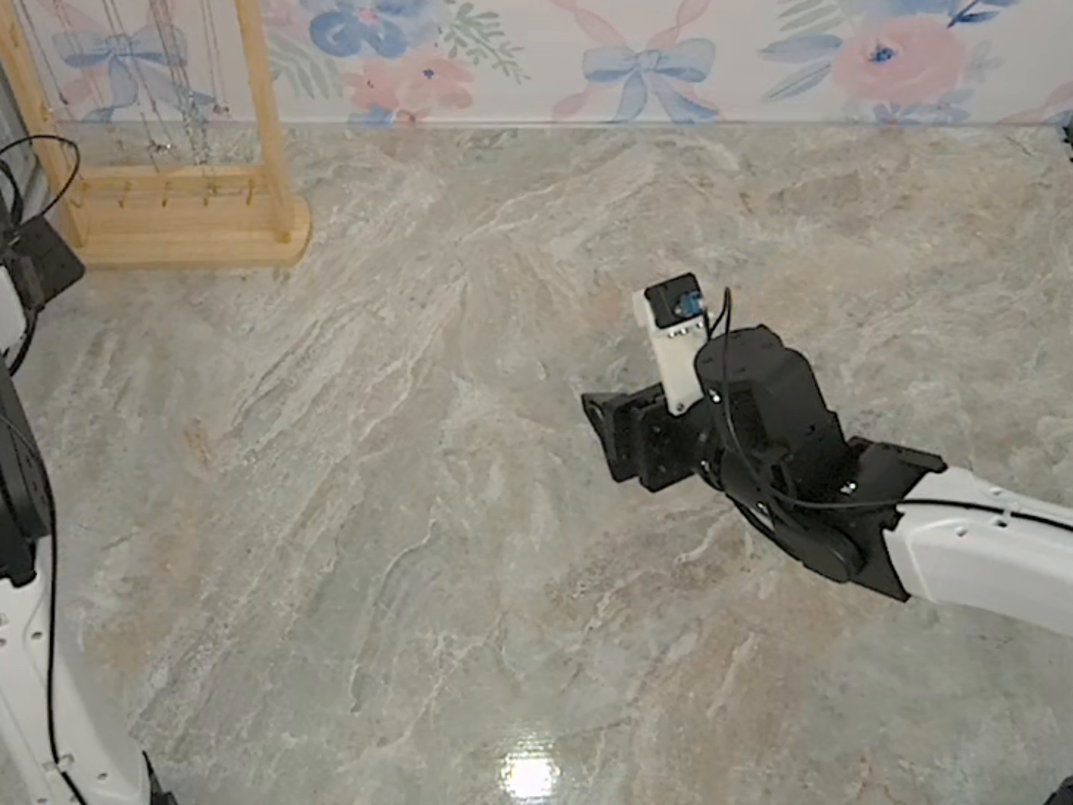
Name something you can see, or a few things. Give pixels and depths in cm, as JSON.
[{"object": "wooden jewelry display stand", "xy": [230, 217], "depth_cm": 112.8}]
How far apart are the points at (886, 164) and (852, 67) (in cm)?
11.3
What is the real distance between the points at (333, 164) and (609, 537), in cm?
51.2
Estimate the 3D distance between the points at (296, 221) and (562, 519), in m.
0.41
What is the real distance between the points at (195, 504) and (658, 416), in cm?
43.1
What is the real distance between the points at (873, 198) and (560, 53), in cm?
36.9
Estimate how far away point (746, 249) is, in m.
1.14
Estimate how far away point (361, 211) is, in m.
1.17
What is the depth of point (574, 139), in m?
1.24
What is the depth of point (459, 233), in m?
1.15
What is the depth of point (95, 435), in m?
0.99
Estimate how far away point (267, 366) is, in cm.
104.0
